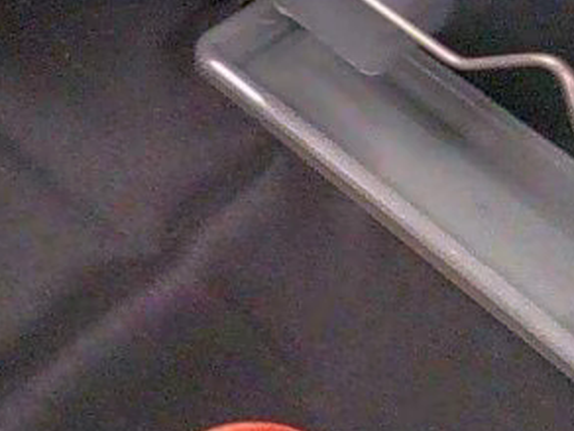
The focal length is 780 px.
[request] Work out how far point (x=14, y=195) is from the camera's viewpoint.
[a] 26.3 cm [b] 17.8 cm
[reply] [a] 26.3 cm
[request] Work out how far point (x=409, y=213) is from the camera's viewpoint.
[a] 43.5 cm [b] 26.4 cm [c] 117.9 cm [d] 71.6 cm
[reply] [b] 26.4 cm
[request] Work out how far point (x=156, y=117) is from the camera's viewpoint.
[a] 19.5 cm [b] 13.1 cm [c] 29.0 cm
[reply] [c] 29.0 cm
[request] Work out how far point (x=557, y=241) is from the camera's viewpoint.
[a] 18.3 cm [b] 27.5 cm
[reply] [b] 27.5 cm
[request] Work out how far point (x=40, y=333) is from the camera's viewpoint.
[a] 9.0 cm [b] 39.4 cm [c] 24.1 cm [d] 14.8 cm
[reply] [c] 24.1 cm
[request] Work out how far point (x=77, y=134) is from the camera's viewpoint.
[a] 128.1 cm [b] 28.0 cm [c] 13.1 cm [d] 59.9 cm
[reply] [b] 28.0 cm
